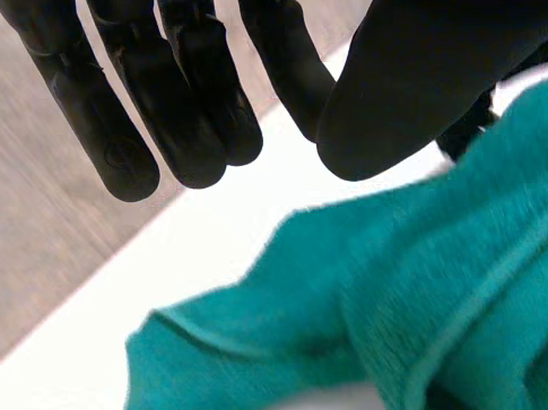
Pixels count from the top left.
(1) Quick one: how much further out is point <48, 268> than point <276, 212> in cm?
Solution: 14
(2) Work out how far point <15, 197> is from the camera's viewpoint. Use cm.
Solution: 57
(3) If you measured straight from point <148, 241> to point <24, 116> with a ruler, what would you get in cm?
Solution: 23
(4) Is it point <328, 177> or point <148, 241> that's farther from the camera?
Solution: point <148, 241>
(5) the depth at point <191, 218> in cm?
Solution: 59
